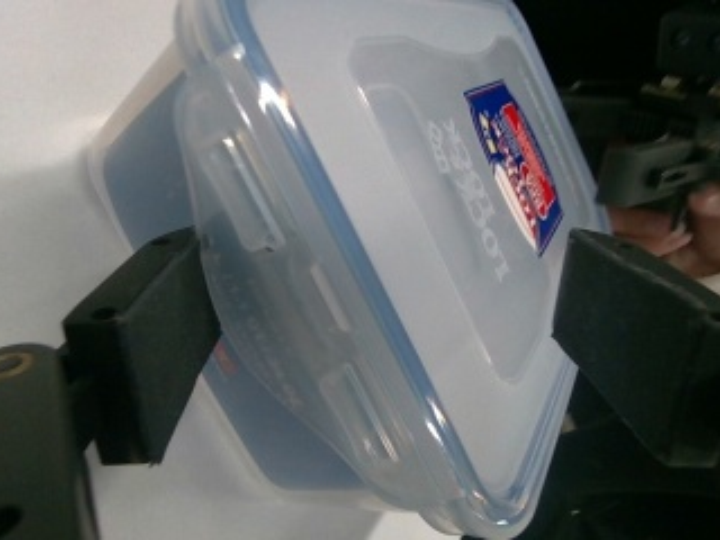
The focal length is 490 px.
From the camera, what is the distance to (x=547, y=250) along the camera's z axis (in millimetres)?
154

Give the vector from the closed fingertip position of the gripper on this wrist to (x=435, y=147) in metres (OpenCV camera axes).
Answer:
(0.009, -0.031, 0.003)

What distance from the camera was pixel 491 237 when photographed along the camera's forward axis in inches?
4.90

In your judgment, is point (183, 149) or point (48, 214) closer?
point (183, 149)

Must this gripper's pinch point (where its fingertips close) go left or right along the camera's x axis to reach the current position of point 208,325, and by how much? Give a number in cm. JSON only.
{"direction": "left", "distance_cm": 3.6}

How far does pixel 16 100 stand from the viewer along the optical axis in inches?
4.45

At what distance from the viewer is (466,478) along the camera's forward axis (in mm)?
89

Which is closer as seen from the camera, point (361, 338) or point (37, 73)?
point (361, 338)

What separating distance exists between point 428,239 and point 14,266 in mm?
88

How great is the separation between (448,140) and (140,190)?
73 mm

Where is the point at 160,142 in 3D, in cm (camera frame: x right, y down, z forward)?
(-4.2, -2.7, 10.2)

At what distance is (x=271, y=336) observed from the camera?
94 mm

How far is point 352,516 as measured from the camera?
0.496 feet

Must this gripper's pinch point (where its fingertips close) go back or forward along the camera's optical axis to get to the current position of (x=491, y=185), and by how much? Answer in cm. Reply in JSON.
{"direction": "forward", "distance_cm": 2.1}

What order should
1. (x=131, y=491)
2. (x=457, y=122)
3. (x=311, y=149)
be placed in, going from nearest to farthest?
(x=311, y=149) < (x=131, y=491) < (x=457, y=122)

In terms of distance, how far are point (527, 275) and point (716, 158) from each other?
0.537 feet

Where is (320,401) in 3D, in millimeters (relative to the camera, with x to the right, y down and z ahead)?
(-7, 25, 92)

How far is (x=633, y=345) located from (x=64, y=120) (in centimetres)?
13.7

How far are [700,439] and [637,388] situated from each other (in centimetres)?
1.2

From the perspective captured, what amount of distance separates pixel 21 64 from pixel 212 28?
7.2 centimetres

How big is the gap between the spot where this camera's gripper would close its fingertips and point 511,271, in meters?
0.03

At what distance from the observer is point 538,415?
0.12m

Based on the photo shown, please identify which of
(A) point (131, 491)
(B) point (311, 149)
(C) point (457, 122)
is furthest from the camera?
(C) point (457, 122)

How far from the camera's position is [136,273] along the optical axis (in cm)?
7.1

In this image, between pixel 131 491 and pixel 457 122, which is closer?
pixel 131 491

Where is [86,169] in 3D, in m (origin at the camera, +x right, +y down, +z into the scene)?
(-0.068, -0.025, 0.120)

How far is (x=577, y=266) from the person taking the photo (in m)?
0.10
